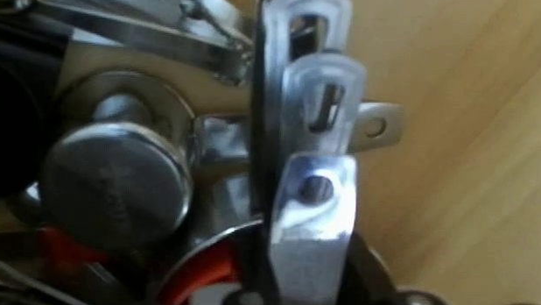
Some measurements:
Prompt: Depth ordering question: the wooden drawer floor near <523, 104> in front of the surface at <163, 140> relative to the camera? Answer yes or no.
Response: No.

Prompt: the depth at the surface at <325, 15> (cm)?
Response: 15.7

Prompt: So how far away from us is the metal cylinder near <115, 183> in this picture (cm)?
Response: 18.3

